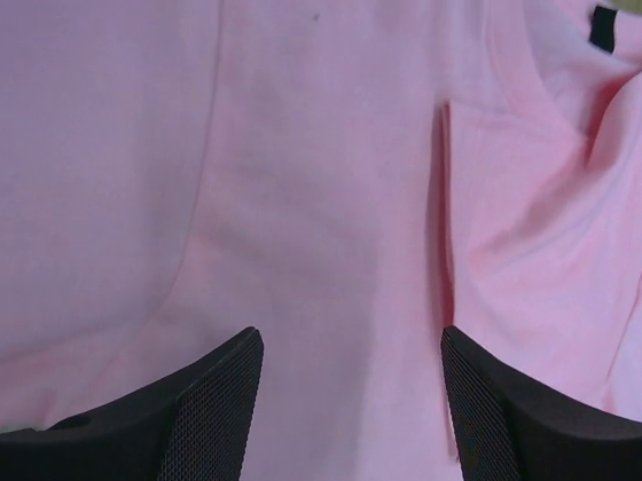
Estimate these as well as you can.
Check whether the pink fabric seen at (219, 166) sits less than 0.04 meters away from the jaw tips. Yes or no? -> No
